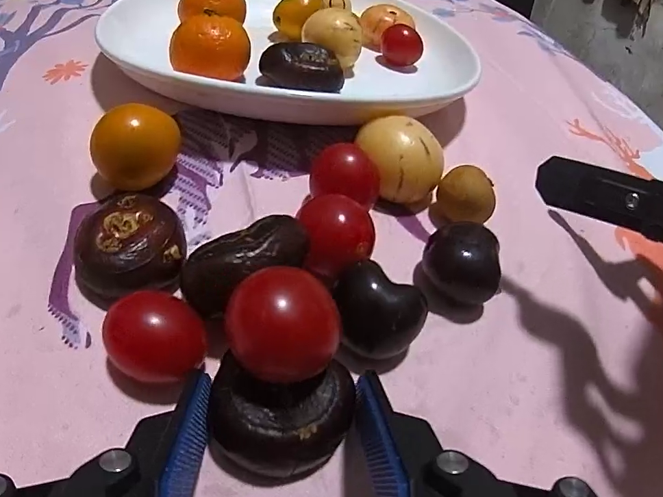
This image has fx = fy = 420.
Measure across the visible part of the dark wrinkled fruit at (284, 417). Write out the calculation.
True size ≈ 3.8 cm
Edge pixels: (208, 412), (350, 423)
Size in the image = √((350 - 208)² + (423 - 412)²) = 142 px
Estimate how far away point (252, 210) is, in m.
0.175
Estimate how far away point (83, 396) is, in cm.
12.0
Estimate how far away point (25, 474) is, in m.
0.101
